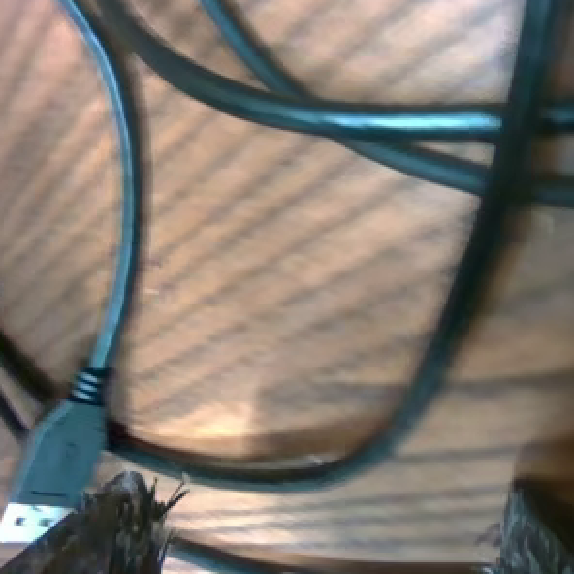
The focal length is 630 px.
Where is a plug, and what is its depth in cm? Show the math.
Pixel: (63, 448)
Opposite edges: (23, 447), (92, 474)
Apparent size = √((92 − 23)² + (474 − 447)²) = 74 px
Actual size ≈ 1.6 cm
Depth = focal length × actual size ÷ apparent size = 630 × 1.6 ÷ 74 = 13.6 cm
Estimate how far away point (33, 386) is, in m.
0.167
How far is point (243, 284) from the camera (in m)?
0.117
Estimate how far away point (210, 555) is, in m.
0.143
